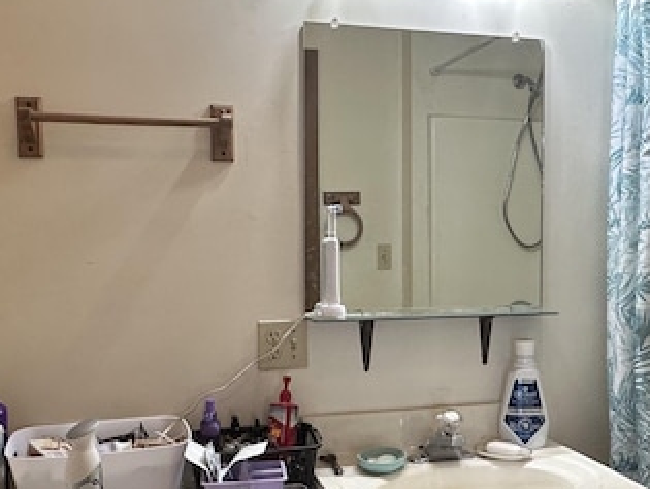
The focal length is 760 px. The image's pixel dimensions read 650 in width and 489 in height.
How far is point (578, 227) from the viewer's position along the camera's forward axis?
6.55 feet

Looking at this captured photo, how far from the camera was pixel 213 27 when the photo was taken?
5.85ft

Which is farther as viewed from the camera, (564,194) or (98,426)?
(564,194)

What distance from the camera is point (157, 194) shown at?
1.77 meters

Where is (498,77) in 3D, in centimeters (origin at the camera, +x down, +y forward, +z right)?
(-42, 192, 44)

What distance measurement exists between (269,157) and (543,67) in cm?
76

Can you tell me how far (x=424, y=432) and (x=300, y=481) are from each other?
0.39 m

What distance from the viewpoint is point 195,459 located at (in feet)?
5.04

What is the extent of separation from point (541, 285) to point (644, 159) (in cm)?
41

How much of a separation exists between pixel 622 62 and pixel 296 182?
883mm

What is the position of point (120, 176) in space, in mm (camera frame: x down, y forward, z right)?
(-151, 1748, -454)

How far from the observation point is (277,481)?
152 centimetres

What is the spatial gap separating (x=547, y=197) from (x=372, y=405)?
2.33 ft

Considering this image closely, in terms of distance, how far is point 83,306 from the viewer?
174 centimetres

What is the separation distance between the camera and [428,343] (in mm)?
1919

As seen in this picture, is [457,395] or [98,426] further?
[457,395]

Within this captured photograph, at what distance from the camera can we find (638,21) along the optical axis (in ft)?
6.11

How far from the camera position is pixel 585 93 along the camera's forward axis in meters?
2.00

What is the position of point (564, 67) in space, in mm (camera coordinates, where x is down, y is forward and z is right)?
(-467, 1980, 633)

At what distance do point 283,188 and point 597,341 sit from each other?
94 centimetres
